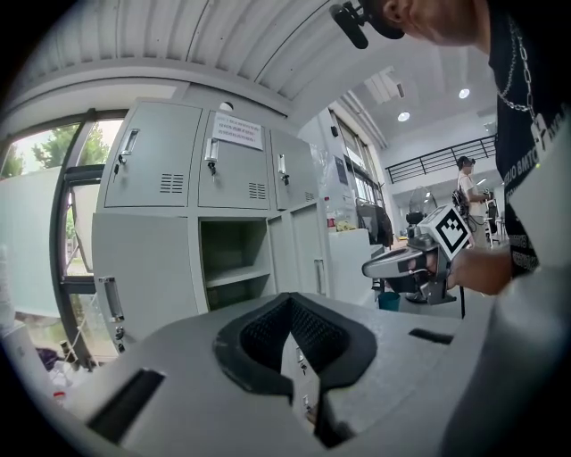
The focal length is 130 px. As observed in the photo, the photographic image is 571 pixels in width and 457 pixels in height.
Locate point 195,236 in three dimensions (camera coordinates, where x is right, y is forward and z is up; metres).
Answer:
(-0.269, 0.356, -0.024)

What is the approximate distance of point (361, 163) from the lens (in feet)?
11.31

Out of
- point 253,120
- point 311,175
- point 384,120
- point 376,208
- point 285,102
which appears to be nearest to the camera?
point 253,120

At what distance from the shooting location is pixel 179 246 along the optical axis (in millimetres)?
320

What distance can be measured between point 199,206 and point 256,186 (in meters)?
0.22

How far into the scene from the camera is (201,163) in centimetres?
38.5

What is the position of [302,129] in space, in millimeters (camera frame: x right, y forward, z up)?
(198, 1501, 1259)

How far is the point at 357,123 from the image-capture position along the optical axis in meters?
3.40

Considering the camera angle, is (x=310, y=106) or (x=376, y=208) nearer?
(x=310, y=106)

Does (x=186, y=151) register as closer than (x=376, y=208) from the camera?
Yes

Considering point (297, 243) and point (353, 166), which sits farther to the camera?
point (353, 166)

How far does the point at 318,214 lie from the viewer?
0.37 m

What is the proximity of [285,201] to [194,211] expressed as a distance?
13.85 inches

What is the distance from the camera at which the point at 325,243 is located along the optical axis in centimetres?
35.7

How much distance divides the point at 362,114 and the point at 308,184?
15.809 feet

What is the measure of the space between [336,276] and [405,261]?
570 mm

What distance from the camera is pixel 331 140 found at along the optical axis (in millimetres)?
1911

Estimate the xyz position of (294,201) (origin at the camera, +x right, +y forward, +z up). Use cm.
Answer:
(3.8, 60.8, 12.2)

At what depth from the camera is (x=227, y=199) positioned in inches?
16.89

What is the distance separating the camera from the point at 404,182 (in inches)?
157.43

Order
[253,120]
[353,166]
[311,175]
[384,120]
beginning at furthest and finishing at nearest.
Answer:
1. [384,120]
2. [353,166]
3. [311,175]
4. [253,120]

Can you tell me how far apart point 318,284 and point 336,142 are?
8.035 ft

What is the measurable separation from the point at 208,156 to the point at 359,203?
216.4cm
